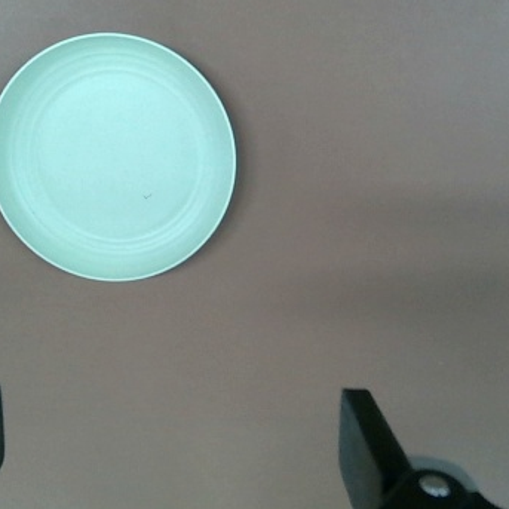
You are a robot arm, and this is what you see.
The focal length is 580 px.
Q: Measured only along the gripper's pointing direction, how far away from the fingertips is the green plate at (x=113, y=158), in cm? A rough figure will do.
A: Approximately 38cm
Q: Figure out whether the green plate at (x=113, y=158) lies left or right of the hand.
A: Left
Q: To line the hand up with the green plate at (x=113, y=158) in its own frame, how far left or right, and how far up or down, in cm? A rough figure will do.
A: 8cm left, then 5cm up
